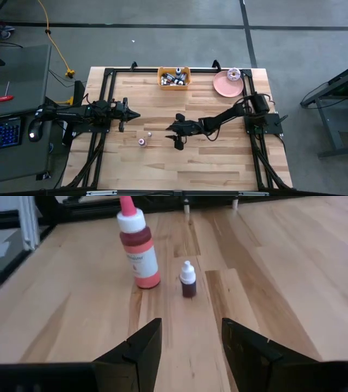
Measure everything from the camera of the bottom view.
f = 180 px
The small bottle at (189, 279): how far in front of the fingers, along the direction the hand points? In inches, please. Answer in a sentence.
The approach depth from the fingertips to the small bottle at (189, 279) is about 3.7 inches.
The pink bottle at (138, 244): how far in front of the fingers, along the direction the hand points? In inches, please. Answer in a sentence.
The approach depth from the fingertips to the pink bottle at (138, 244) is about 3.9 inches.
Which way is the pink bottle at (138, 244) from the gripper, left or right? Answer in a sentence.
The pink bottle at (138, 244) is positioned to the gripper's left.
